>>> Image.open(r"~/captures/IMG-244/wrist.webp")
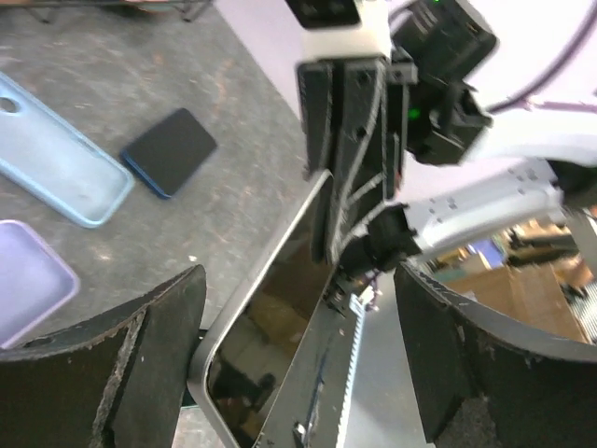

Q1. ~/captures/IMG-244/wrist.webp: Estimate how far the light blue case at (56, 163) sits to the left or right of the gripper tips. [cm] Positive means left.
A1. 22.0

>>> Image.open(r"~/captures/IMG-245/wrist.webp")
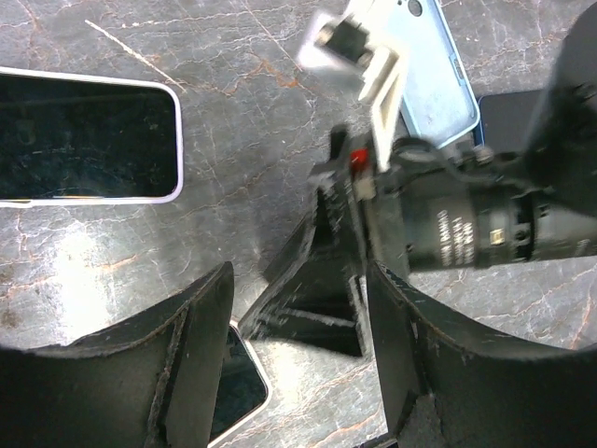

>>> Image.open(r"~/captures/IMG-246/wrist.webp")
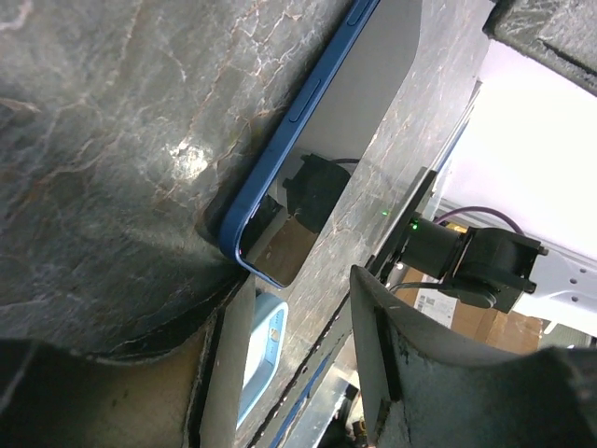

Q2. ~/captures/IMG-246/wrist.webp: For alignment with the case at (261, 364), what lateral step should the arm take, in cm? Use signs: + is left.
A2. 2.1

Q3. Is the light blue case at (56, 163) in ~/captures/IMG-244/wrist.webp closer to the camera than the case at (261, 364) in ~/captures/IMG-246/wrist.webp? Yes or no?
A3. No.

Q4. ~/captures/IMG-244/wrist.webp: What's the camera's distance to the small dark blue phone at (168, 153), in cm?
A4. 42.7

